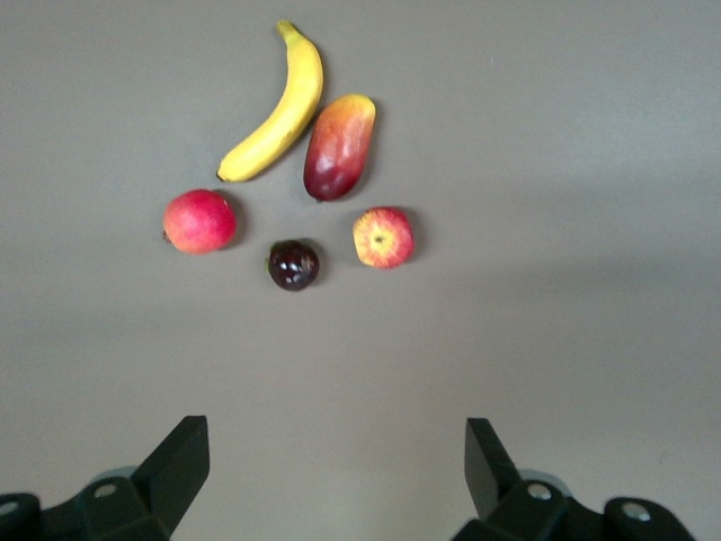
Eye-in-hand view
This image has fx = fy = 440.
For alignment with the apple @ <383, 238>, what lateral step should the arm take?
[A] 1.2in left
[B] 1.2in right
B

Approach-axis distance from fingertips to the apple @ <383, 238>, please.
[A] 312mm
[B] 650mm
A

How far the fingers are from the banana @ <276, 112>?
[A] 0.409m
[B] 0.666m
A

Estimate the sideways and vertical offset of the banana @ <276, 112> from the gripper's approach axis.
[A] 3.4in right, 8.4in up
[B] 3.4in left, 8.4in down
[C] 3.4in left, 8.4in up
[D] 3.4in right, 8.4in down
C

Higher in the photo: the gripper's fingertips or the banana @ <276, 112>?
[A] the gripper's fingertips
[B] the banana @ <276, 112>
B

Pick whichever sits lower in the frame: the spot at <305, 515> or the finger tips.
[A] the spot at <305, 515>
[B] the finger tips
A

